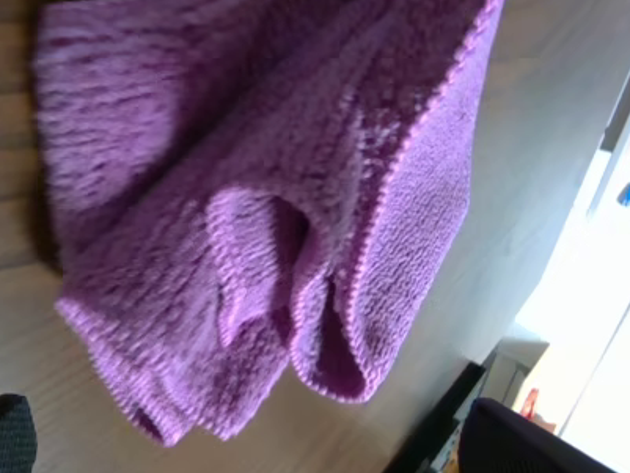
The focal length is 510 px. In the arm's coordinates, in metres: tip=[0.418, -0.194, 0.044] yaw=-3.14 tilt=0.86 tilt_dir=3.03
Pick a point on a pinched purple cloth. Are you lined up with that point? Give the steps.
Pinched purple cloth: pixel (258, 88)
Spot straight below the gripper: (158, 364)
Error right in the picture ~ 0.045 m
Error up in the picture ~ 0.047 m
Picture right, in the arm's axes = (cos(yaw), sin(yaw)) = (cos(-3.14), sin(-3.14)) = (-1.000, -0.002)
Picture up, in the arm's axes = (-sin(yaw), cos(yaw)) = (0.002, -1.000)
Move = error right * picture right + error up * picture up = 0.045 * (-1.000, -0.002) + 0.047 * (0.002, -1.000) = (-0.045, -0.047) m
Target = tip + move = (0.418, -0.194) + (-0.045, -0.047) = (0.373, -0.241) m
Distance to move = sqrt((-0.045)**2 + (-0.047)**2) = 0.065 m
Lined up (within 0.02 m)? 0.065 >= 0.02, so no
